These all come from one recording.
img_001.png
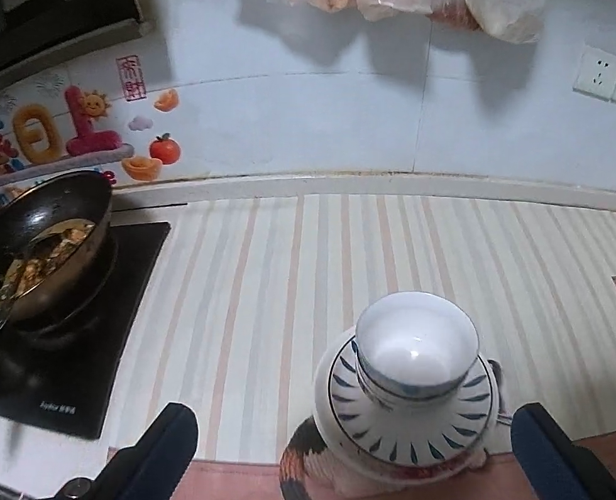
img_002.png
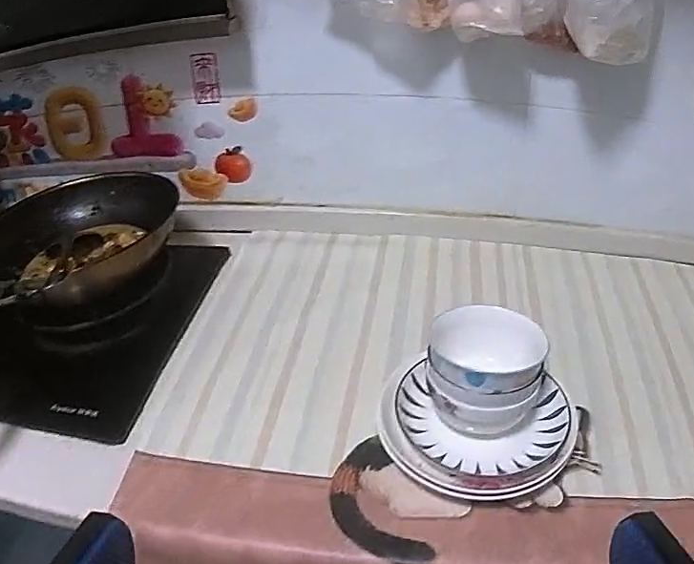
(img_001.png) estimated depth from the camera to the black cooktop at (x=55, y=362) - 46.2 cm.
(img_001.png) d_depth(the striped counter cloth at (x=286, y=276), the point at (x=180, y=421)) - 45.0 cm.
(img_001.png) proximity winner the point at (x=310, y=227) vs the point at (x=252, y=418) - The point at (x=252, y=418).
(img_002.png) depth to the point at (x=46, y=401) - 63.8 cm.
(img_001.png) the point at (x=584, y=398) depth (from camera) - 37.0 cm.
